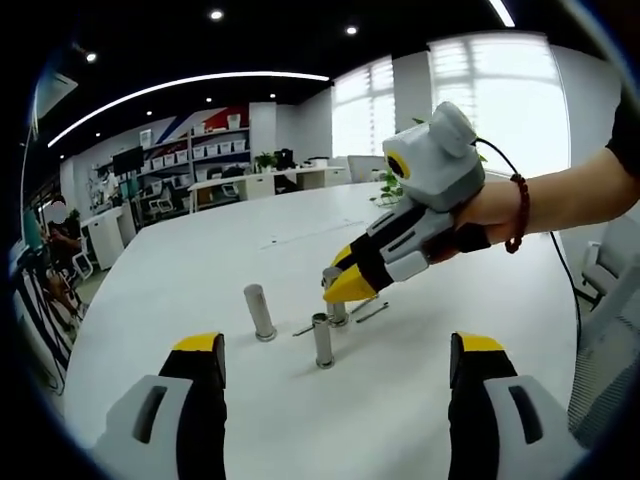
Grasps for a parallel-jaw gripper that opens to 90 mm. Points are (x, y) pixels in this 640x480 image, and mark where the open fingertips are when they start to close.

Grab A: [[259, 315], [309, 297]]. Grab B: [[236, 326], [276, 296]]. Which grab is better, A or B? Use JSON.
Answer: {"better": "B", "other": "finger_hits_object"}

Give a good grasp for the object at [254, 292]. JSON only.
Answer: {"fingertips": [[241, 317], [278, 307]]}

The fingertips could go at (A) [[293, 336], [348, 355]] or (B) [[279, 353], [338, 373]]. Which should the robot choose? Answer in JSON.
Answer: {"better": "A", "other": "misses"}

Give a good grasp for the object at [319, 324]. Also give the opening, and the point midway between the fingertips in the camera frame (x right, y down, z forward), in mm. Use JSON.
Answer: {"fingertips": [[294, 340], [350, 341]], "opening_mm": 49, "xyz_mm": [-9, 87, 172]}

